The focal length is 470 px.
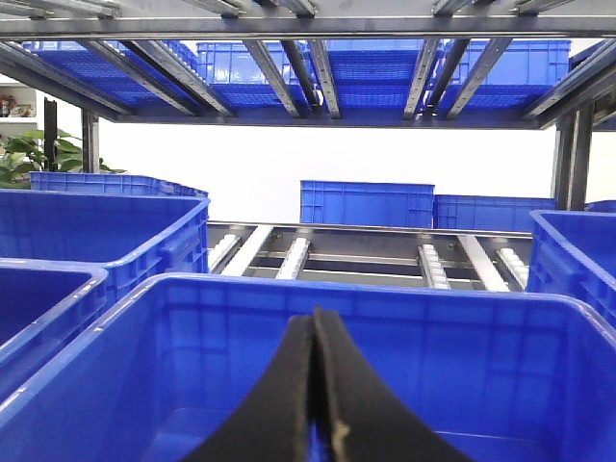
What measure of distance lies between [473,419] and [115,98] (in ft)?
6.852

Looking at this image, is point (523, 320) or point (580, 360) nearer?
point (580, 360)

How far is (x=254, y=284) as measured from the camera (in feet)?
1.593

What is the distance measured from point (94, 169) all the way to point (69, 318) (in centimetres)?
199.5

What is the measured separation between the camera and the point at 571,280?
0.578m

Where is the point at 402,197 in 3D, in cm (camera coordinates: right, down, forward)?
(32.5, -7.4, 157.1)

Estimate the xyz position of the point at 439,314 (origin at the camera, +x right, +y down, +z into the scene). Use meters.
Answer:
(0.133, 0.093, 0.468)

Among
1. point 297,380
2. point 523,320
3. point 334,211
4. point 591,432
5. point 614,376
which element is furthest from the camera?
point 334,211

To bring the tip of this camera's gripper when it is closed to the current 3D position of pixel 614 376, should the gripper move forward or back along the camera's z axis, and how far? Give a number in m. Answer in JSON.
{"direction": "forward", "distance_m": 0.256}

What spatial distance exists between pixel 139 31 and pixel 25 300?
0.972 metres

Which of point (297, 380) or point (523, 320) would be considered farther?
point (523, 320)

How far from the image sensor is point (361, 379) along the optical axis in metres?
0.083

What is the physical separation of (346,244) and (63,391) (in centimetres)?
89.7

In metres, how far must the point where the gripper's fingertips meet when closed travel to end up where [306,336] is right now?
0.020

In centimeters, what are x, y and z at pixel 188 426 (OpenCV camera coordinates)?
(-12.5, 22.1, 51.1)

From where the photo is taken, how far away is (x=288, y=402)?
2.99 inches

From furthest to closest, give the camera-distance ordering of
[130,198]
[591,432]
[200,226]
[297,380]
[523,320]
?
[130,198], [200,226], [523,320], [591,432], [297,380]

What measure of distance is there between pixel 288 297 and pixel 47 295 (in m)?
0.266

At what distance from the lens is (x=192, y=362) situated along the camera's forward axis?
1.711 feet

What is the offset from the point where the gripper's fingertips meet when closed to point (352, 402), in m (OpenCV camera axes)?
(0.005, -0.003, -0.041)

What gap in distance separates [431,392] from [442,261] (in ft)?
2.314

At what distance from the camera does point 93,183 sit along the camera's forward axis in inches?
65.00

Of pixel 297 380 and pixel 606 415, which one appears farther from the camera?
pixel 606 415

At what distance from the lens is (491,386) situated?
1.585 feet

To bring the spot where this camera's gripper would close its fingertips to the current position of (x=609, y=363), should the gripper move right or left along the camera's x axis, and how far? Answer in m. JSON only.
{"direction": "right", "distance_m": 0.240}

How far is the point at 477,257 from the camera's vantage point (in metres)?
1.038

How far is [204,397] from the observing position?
53.2cm
